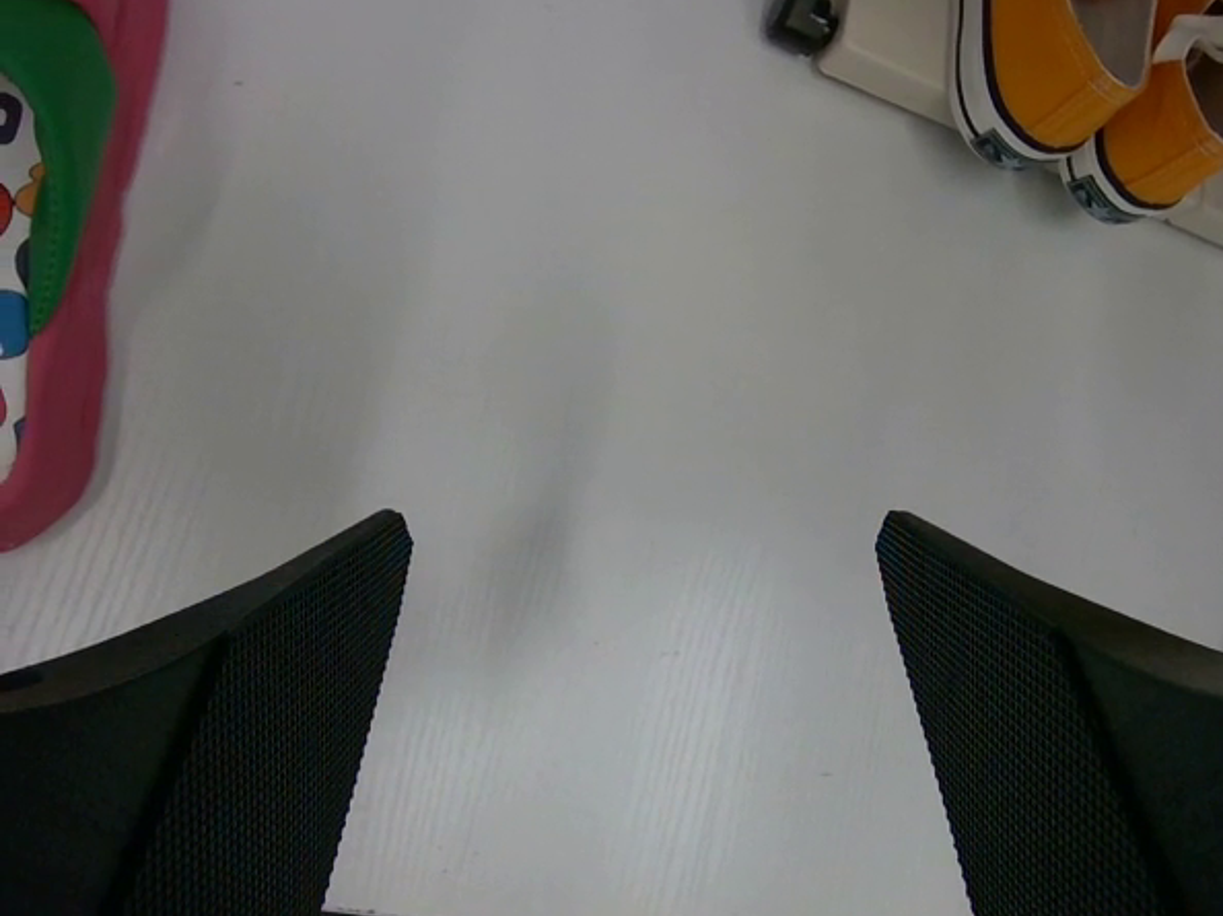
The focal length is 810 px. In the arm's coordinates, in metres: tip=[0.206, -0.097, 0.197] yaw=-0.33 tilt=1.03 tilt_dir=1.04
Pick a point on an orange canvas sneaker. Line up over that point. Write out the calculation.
Orange canvas sneaker: pixel (1051, 21)
Going straight down, the gripper lands at: (500, 542)
Error right in the picture: about 0.209 m
Error up in the picture: about 0.215 m
Picture right, in the arm's axes = (cos(yaw), sin(yaw)) = (cos(-0.33), sin(-0.33)) = (0.946, -0.324)
Picture up, in the arm's axes = (-sin(yaw), cos(yaw)) = (0.324, 0.946)
Move = error right * picture right + error up * picture up = 0.209 * (0.946, -0.324) + 0.215 * (0.324, 0.946) = (0.267, 0.136) m
Target = tip + move = (0.206, -0.097) + (0.267, 0.136) = (0.473, 0.039) m
Length of the move = sqrt(0.267^2 + 0.136^2) = 0.300 m
Lined up before the move (within 0.02 m)? 0.300 >= 0.02, so no
